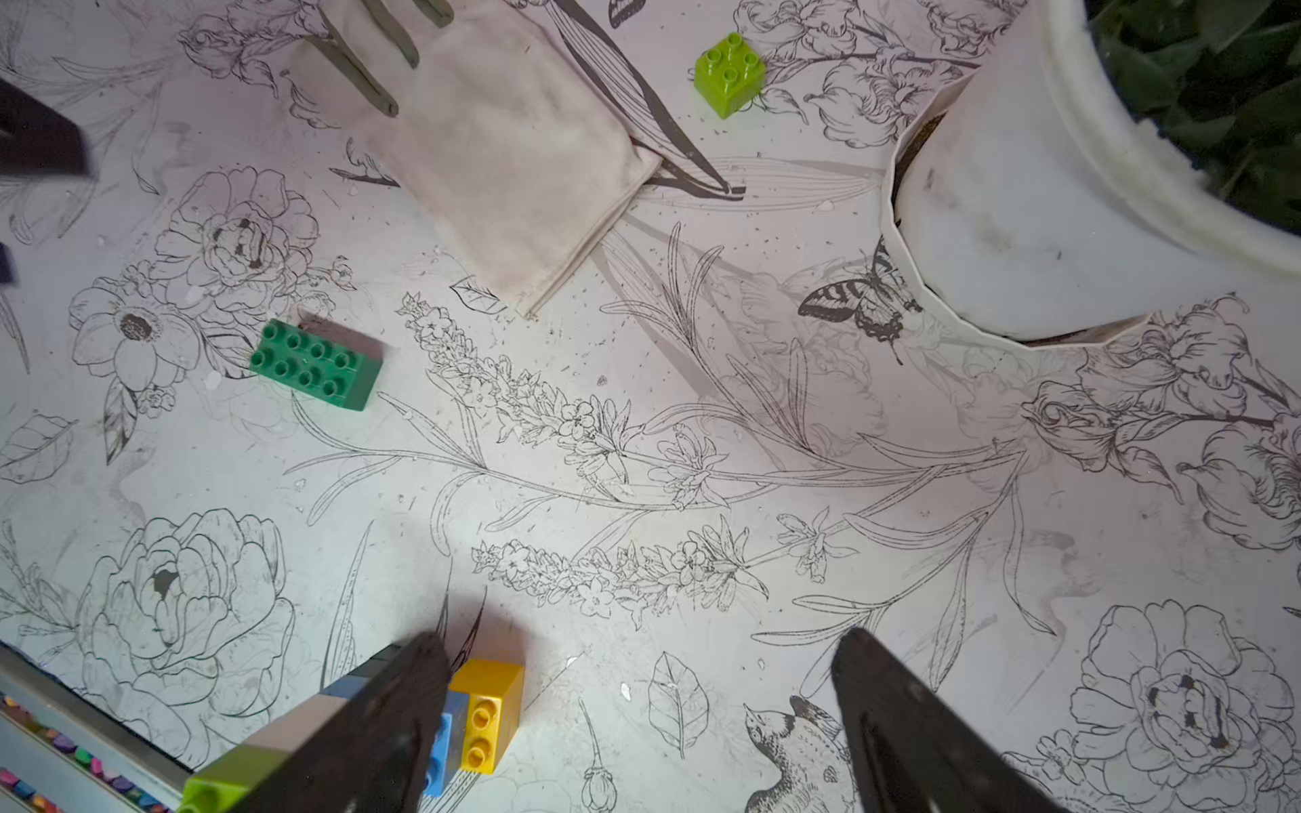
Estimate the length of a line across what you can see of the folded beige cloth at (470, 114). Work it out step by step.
Physical size ≈ 13.0 cm
Endpoints: (399, 183), (549, 40)
Size in pixels = √((549 − 399)² + (183 − 40)²) = 207 px
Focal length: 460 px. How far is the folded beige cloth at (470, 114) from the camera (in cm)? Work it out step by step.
Depth = focal length × physical size / size in pixels = 460 × 13.0 / 207 = 28.9 cm
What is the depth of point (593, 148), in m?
0.29
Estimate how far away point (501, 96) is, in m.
0.30
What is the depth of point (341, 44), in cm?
31.1
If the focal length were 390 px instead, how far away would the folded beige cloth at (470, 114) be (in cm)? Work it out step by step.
Depth = focal length × physical size / size in pixels = 390 × 13.0 / 207 = 24.5 cm
